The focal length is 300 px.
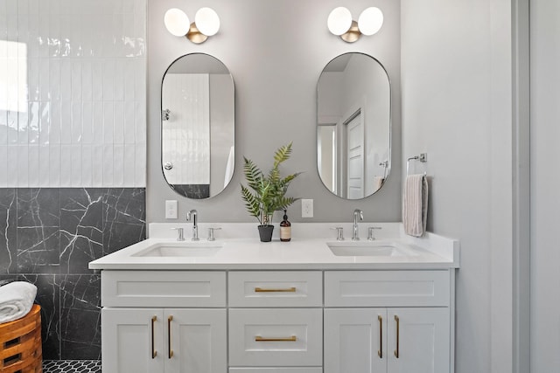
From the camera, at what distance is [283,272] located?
1.35 m

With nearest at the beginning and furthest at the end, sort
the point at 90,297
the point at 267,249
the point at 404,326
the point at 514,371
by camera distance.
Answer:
the point at 514,371 < the point at 404,326 < the point at 267,249 < the point at 90,297

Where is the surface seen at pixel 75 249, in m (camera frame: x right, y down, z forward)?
(-1.28, 0.39, 1.91)

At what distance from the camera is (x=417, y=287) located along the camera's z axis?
1.35 metres

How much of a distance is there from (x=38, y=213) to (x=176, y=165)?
0.90 meters

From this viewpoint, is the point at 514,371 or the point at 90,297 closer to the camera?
the point at 514,371

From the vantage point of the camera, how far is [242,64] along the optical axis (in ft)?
6.39

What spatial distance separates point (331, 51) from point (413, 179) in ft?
3.16

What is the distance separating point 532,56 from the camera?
3.36 ft

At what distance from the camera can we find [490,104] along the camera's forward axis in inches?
45.0

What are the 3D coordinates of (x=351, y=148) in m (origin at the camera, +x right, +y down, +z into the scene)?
(0.45, -0.24, 1.92)

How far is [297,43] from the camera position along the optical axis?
6.37 feet

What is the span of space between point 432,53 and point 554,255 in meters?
1.08

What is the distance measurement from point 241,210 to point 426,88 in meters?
1.27

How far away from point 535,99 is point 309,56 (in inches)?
49.8

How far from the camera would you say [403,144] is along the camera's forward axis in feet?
6.29

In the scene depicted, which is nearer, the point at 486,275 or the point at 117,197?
the point at 486,275

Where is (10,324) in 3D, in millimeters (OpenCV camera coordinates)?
(-1342, 687, 1514)

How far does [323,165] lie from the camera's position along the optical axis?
1.94 metres

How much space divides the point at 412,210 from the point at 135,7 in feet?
6.81

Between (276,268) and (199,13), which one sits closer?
(276,268)

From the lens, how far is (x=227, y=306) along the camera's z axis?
4.42 ft

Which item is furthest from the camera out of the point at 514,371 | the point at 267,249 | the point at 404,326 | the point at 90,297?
the point at 90,297
